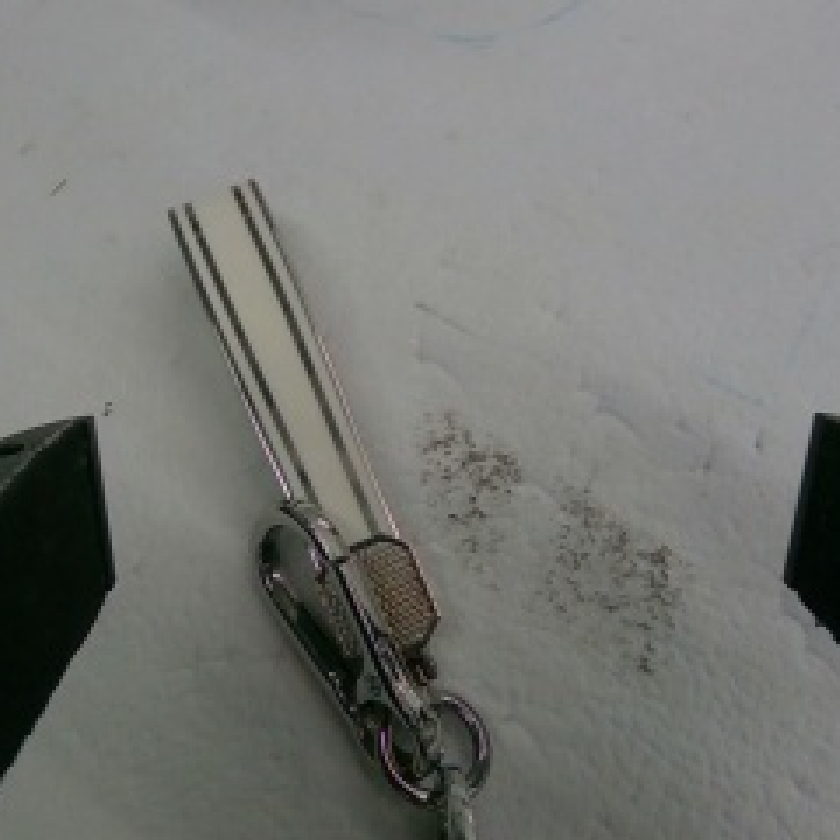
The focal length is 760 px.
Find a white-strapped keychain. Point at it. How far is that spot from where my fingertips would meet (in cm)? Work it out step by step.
Where the fingertips would meet: pixel (427, 463), depth ≈ 11.2 cm
White-strapped keychain: pixel (348, 593), depth ≈ 11.3 cm
Ahead = object depth - fingertip depth = 11.3 - 11.2 = 0.1 cm
Right of the fingertips ≈ -1.2 cm
Down from the fingertips ≈ 1.9 cm
Total distance = √(ahead² + right² + down²) = √(0.1² + (-1.2)² + 1.9²) = 2.2 cm
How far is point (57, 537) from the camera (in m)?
0.08
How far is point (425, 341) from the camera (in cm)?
14.4
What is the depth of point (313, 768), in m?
0.12
